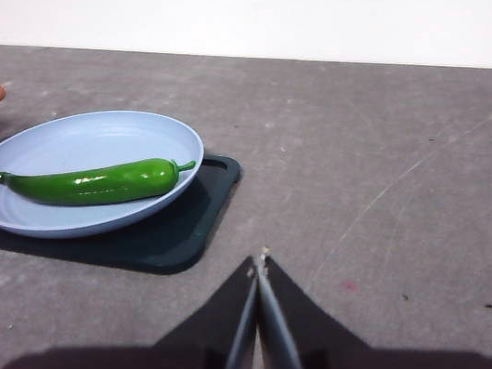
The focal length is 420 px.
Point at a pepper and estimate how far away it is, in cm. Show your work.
Location: (94, 181)
Opposite edges: (14, 192), (178, 177)
Size in the image = √((178 − 14)² + (192 − 177)²) = 165 px
Real size ≈ 13.7 cm
Depth = focal length × real size / size in the image = 420 × 13.7 / 165 = 34.9 cm
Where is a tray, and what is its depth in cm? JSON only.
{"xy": [187, 234], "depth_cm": 33.0}
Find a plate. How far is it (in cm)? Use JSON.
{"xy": [94, 132], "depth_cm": 45.1}
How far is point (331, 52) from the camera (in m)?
0.711
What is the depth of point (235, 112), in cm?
54.1
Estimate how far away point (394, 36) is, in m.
0.683
